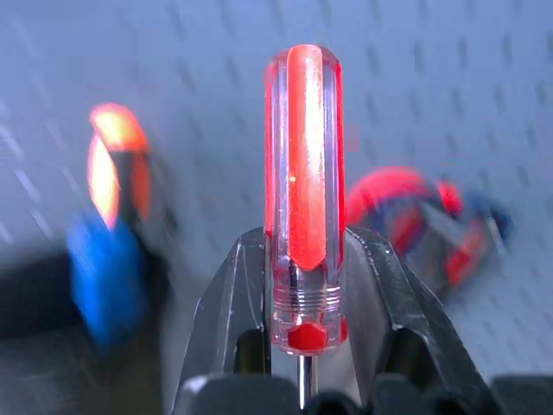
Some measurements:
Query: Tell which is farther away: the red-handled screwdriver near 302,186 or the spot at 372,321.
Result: The red-handled screwdriver near 302,186 is the farther one.
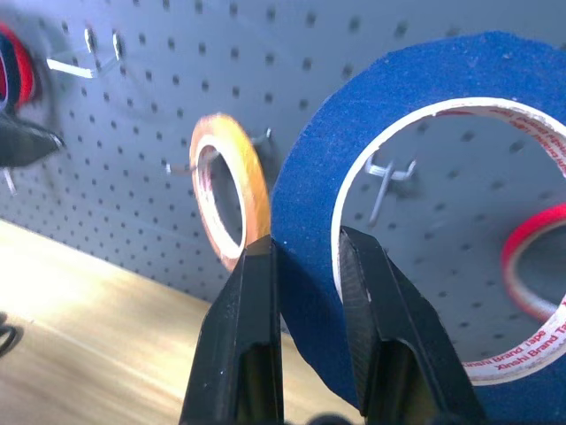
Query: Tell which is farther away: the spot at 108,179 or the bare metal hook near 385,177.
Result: The spot at 108,179 is the farther one.
